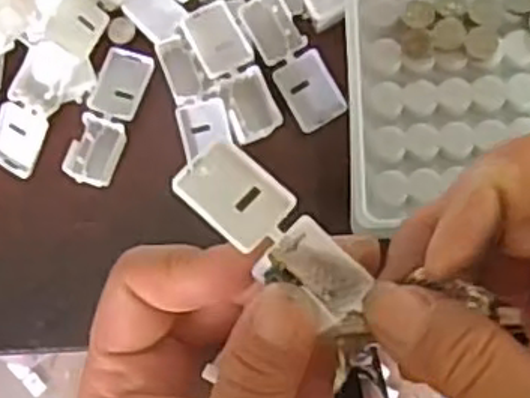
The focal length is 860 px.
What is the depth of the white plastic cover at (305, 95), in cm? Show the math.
Edge pixels: (290, 58), (328, 124)
Actual size ~ 3.0 cm
Size in pixels = sqrt((328 - 290)**2 + (124 - 58)**2) = 76 px
Depth = focal length * actual size / size in pixels = 860 * 3.0 / 76 = 33.9 cm
